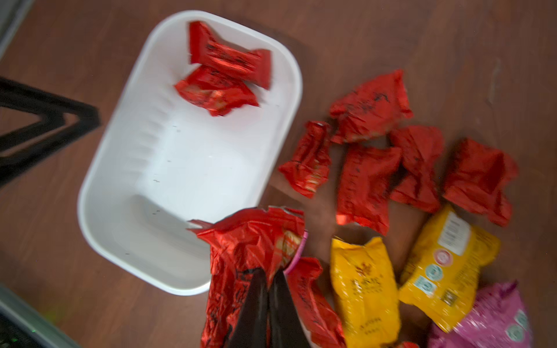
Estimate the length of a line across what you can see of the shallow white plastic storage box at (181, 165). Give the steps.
True size ≈ 24.9 cm
Opposite edges: (134, 274), (243, 26)
Size in the image = √((243 − 134)² + (274 − 26)²) = 271 px
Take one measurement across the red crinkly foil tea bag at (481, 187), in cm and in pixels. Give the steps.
True size ≈ 6.8 cm
Opposite edges: (471, 212), (498, 149)
Size in the image = √((498 − 471)² + (212 − 149)²) = 69 px
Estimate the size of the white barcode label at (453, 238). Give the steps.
True size ≈ 3.4 cm
Opposite edges: (449, 250), (462, 219)
Size in the image = √((462 − 449)² + (250 − 219)²) = 34 px
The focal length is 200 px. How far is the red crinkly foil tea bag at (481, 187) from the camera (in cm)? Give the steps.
Distance from the camera = focal length × true size / size in the image = 200 × 6.8 / 69 = 19.7 cm
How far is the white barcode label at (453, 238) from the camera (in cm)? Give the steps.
Distance from the camera = focal length × true size / size in the image = 200 × 3.4 / 34 = 20.0 cm
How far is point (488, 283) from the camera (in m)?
0.22
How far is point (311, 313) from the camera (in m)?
0.18
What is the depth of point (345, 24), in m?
0.26
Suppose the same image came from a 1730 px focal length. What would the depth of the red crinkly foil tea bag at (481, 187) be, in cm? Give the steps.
Distance from the camera = focal length × true size / size in the image = 1730 × 6.8 / 69 = 170.5 cm
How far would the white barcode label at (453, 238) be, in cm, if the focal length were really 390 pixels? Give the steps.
Distance from the camera = focal length × true size / size in the image = 390 × 3.4 / 34 = 39.0 cm
